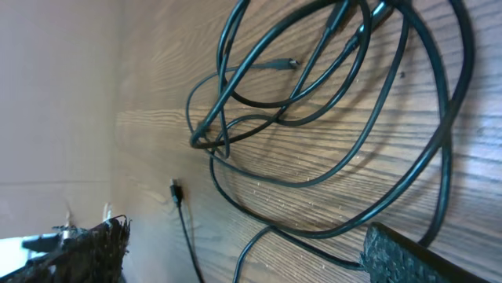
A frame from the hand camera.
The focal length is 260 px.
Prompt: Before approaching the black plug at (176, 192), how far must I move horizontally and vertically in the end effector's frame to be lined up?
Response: 0.115 meters to the left, then 0.169 meters down

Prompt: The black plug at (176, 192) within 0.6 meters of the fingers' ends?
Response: yes

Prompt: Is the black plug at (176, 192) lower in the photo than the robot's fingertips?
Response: no

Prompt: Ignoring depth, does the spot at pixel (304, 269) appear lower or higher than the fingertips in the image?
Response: lower

